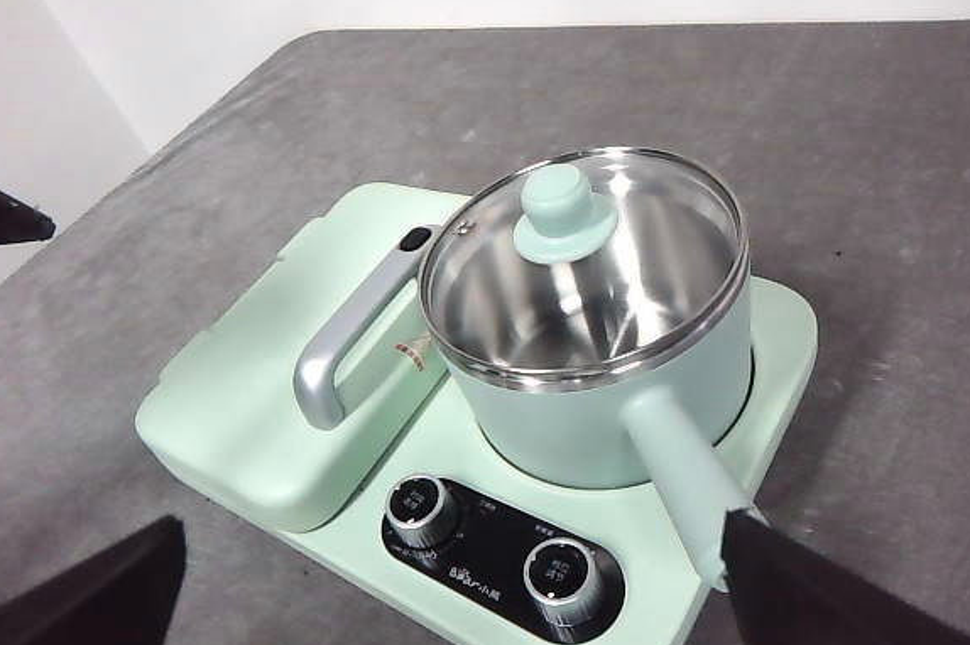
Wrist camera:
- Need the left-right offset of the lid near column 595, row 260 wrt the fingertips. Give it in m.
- 0.064 m right
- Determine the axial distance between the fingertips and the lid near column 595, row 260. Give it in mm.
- approximately 234 mm
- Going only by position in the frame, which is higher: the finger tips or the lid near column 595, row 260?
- the lid near column 595, row 260
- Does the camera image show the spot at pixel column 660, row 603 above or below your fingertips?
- below
